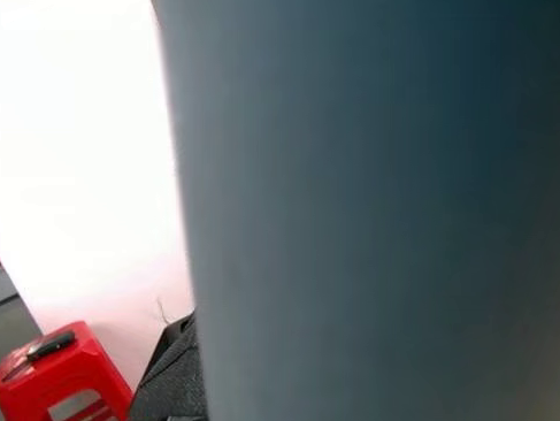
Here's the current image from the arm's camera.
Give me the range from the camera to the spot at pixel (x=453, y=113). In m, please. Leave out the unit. 0.036
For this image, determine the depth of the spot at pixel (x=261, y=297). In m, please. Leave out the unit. 0.050
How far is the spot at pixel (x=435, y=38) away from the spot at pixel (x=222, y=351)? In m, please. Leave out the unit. 0.041
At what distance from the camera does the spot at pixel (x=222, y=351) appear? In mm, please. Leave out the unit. 56
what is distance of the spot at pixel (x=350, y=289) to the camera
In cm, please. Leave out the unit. 4.6
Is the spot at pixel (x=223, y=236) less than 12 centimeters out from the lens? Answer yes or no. yes
